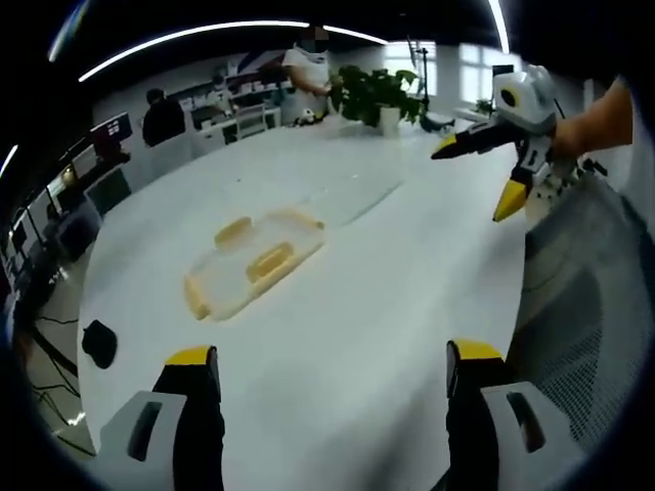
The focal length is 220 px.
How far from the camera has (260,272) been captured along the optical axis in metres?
0.216

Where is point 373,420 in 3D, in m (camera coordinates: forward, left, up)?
(0.123, -0.030, -0.132)

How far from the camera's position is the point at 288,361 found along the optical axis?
16.7 cm

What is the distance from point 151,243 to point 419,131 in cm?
101.7

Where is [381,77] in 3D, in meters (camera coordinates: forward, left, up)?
(0.599, -0.176, 0.615)

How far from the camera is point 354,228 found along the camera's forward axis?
0.988ft

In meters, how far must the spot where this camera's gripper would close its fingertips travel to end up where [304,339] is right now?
0.072

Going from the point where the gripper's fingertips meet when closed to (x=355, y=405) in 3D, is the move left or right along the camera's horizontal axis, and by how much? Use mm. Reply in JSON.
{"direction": "right", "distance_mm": 20}

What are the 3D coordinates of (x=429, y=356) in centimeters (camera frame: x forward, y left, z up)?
(15.8, -8.4, -9.6)

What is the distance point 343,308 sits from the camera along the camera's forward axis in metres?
0.206

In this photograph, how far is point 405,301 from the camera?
0.672 ft

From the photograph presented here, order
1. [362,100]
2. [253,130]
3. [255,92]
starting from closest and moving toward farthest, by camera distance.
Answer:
[362,100], [253,130], [255,92]

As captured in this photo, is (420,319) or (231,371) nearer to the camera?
(231,371)

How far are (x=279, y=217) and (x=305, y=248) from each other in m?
0.088

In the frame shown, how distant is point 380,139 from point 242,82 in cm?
470.9

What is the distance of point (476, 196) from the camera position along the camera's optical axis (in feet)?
1.159

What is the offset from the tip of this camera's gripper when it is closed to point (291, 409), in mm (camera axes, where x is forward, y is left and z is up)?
(9, 30, -78)

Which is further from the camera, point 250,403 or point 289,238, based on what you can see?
point 289,238

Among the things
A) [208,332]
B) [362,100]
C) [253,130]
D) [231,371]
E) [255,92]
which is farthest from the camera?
[255,92]

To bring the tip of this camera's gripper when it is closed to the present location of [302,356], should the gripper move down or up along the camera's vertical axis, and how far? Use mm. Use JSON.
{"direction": "down", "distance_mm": 45}

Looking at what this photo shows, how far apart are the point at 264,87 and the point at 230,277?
5179 mm

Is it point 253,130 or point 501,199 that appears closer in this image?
point 501,199

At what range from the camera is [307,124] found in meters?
1.049

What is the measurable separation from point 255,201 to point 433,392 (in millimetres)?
398

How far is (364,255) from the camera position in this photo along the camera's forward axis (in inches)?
10.23

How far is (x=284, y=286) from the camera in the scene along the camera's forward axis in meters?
0.231

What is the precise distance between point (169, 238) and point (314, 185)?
305mm
